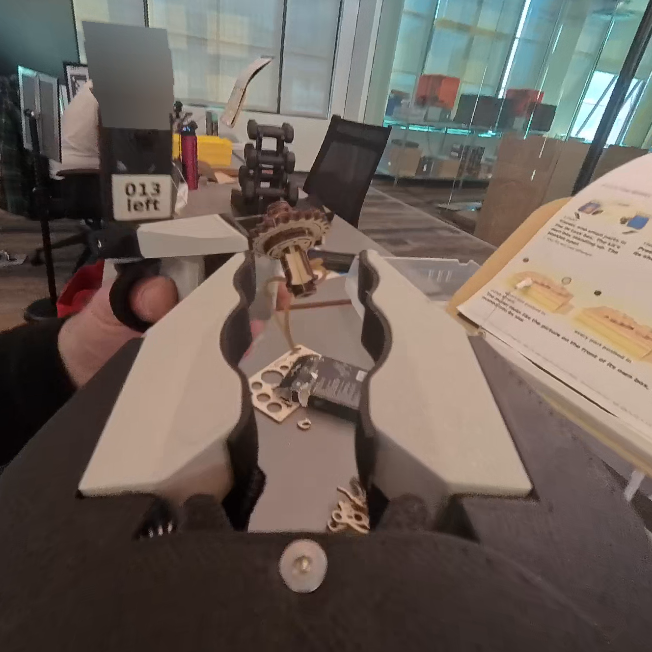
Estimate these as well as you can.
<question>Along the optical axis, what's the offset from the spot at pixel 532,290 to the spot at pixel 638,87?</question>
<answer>279.0 centimetres</answer>
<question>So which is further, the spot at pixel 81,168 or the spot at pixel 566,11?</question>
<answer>the spot at pixel 566,11</answer>
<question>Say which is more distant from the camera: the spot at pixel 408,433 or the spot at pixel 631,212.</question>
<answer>the spot at pixel 631,212</answer>
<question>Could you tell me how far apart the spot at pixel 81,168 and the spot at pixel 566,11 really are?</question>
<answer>541.7 centimetres</answer>
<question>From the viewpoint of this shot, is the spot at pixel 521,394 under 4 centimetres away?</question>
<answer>no</answer>
